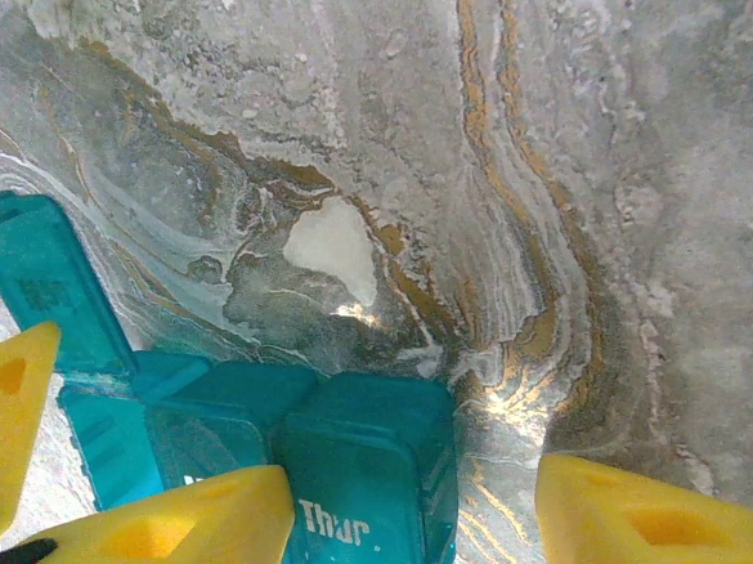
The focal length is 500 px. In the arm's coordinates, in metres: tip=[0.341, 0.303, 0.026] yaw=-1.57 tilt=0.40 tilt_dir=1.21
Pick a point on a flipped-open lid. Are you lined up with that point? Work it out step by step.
Flipped-open lid: pixel (43, 286)
Where the gripper would land: (410, 483)
Gap right in the picture ≈ -0.075 m
Gap up in the picture ≈ 0.034 m
Picture right, in the arm's axes = (cos(yaw), sin(yaw)) = (cos(-1.57), sin(-1.57)) = (0.001, -1.000)
Picture up, in the arm's axes = (-sin(yaw), cos(yaw)) = (1.000, 0.001)
Move = gap right · picture right + gap up · picture up = -0.075 · (0.001, -1.000) + 0.034 · (1.000, 0.001) = (0.034, 0.075) m
New position = tip + move = (0.341, 0.303) + (0.034, 0.075) = (0.375, 0.378) m
Length of the move = √(0.034² + 0.075²) = 0.082 m
Lined up (within 0.02 m)? 0.082 ≥ 0.02, so no
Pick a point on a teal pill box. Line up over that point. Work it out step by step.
Teal pill box: pixel (366, 492)
Where the gripper would land: (410, 483)
Gap right in the picture ≈ -0.005 m
Gap up in the picture ≈ 0.003 m
Picture right, in the arm's axes = (cos(yaw), sin(yaw)) = (cos(-1.57), sin(-1.57)) = (0.001, -1.000)
Picture up, in the arm's axes = (-sin(yaw), cos(yaw)) = (1.000, 0.001)
Move = gap right · picture right + gap up · picture up = -0.005 · (0.001, -1.000) + 0.003 · (1.000, 0.001) = (0.003, 0.005) m
New position = tip + move = (0.341, 0.303) + (0.003, 0.005) = (0.344, 0.308) m
Length of the move = √(0.003² + 0.005²) = 0.006 m
Lined up already (within 0.02 m)? 0.006 < 0.02, so yes
